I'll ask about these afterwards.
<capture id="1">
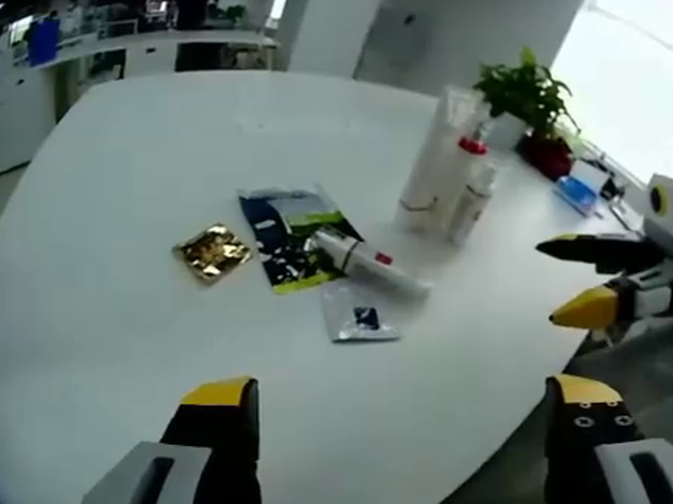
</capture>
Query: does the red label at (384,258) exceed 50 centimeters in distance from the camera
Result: no
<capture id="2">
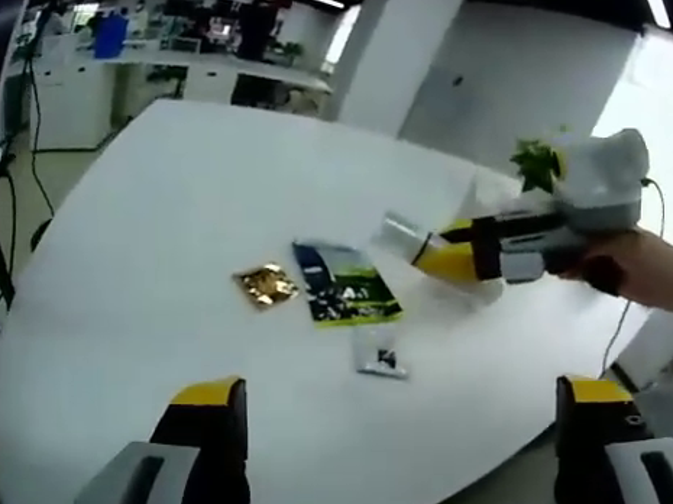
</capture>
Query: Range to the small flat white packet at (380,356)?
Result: 31.3 centimeters
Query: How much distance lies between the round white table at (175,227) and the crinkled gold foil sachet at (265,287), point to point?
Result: 16.3 centimeters
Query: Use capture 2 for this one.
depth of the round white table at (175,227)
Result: 38.3 centimeters
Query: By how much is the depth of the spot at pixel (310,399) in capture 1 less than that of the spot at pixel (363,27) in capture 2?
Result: 211.2 centimeters
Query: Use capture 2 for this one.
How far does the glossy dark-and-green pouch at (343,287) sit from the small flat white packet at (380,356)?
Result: 10.5 centimeters
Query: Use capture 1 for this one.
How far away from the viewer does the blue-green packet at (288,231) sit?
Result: 32.6 centimeters
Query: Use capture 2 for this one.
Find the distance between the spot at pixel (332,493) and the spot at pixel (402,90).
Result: 313.1 centimeters
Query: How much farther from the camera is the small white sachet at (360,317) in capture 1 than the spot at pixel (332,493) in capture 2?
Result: 7.8 centimeters
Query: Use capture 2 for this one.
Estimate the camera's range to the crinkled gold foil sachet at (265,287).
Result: 35.0 centimeters
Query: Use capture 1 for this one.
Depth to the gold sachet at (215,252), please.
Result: 28.4 centimeters
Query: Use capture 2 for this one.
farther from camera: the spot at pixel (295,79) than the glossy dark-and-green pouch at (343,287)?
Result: yes
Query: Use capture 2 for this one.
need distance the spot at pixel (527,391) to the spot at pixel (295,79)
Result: 267.7 centimeters
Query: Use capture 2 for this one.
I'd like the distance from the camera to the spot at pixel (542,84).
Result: 198.1 centimeters
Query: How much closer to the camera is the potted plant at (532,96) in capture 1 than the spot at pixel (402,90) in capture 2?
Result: 190.8 centimeters
